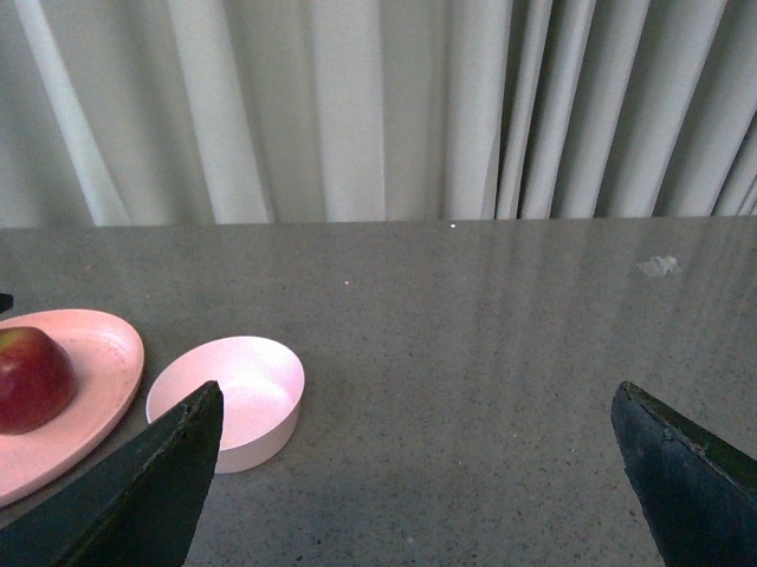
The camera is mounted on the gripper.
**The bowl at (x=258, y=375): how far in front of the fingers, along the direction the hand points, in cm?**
25.1 centimetres

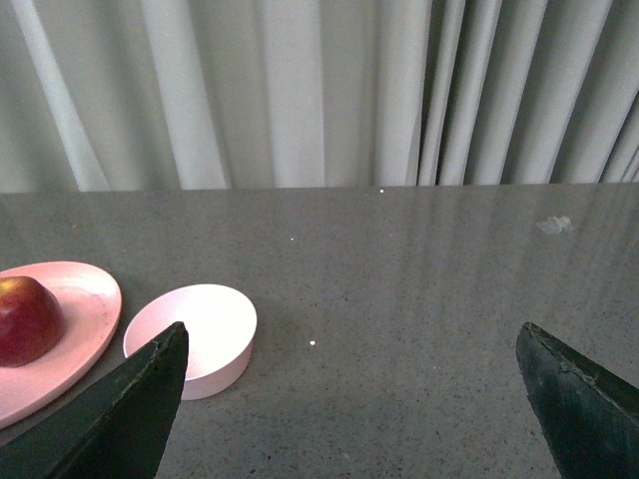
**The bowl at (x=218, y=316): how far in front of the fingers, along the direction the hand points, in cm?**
25.2 centimetres

